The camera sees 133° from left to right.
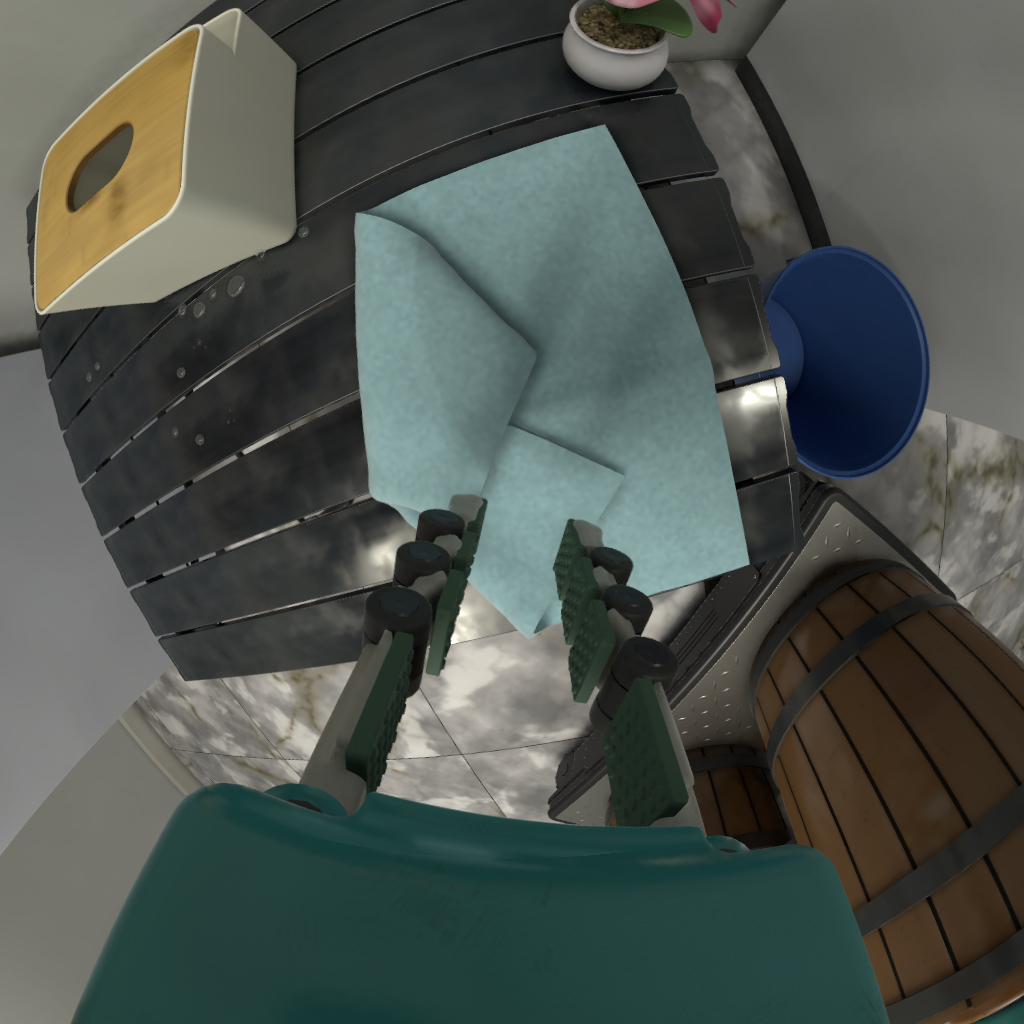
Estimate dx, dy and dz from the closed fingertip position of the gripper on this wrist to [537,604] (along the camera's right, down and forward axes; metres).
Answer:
(0.011, 0.033, 0.082)

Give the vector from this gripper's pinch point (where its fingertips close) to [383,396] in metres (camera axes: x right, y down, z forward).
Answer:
(-0.065, -0.072, 0.054)

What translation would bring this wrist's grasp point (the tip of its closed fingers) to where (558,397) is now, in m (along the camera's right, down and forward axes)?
(0.020, -0.073, 0.065)

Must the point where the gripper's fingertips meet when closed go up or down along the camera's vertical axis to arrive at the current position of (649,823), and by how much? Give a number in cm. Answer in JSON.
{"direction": "down", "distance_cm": 3.9}

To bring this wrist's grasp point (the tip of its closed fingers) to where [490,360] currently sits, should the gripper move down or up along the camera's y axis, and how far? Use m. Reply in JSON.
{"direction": "up", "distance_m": 0.086}

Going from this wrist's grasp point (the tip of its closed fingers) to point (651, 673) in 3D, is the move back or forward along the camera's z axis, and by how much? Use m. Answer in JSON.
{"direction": "back", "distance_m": 0.061}

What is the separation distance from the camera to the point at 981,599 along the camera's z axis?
2.196ft

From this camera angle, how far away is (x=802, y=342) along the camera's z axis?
55.3cm

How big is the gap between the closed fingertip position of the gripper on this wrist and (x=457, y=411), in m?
0.090

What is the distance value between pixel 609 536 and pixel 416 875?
220 mm

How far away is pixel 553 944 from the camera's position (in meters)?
0.026

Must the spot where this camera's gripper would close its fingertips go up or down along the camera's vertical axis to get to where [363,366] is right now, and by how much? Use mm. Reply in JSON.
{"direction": "up", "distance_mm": 87}

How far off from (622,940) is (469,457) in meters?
0.194

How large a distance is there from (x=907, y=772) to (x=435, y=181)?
581mm

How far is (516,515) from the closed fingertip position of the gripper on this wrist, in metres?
0.087

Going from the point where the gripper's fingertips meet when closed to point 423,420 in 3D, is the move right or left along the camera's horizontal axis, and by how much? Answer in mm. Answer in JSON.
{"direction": "left", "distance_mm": 45}

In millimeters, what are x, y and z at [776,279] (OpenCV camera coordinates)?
(241, -212, 313)

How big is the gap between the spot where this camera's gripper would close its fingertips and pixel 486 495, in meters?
0.090

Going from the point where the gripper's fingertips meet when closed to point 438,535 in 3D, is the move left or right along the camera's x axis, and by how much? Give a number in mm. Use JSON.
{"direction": "left", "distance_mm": 25}

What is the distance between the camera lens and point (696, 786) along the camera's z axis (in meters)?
0.584
